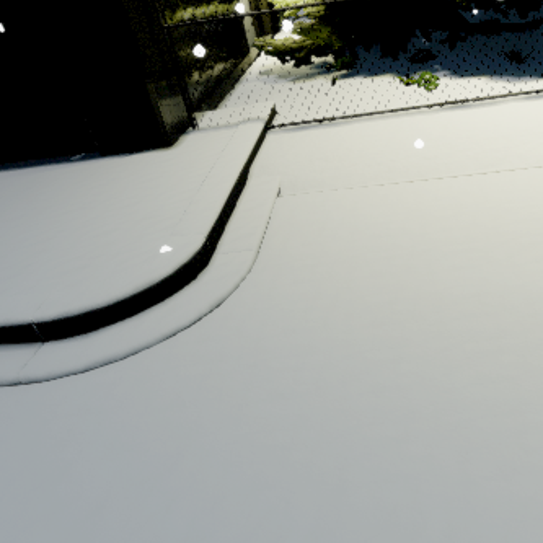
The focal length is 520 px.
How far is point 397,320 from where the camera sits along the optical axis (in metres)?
3.59

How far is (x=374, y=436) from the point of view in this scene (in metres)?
2.78

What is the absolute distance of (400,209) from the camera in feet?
16.5

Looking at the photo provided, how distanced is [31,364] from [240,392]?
1644mm

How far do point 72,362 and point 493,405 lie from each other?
9.45 ft

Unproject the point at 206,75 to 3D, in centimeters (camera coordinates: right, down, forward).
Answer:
(-104, -334, 965)

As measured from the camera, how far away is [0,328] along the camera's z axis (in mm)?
4244

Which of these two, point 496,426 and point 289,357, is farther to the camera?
point 289,357

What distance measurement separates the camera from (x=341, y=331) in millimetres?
3624

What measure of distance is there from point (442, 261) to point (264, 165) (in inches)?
118

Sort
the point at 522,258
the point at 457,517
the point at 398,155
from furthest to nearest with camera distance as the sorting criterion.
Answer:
the point at 398,155, the point at 522,258, the point at 457,517

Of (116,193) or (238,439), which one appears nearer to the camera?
(238,439)

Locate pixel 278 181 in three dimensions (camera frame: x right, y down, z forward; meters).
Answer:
(0.11, -0.99, 6.07)

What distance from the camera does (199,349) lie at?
3.83 m

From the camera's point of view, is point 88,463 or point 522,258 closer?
point 88,463

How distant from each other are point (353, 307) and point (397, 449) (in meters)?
1.35

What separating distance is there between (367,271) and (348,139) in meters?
3.00

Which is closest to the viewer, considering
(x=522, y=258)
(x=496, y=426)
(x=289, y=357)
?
(x=496, y=426)

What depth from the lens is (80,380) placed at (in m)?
3.83

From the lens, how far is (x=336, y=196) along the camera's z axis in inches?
219

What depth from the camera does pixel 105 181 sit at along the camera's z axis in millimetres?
6577

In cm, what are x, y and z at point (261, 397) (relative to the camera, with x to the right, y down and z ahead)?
(-5, 79, 326)

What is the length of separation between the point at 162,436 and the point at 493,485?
192 cm
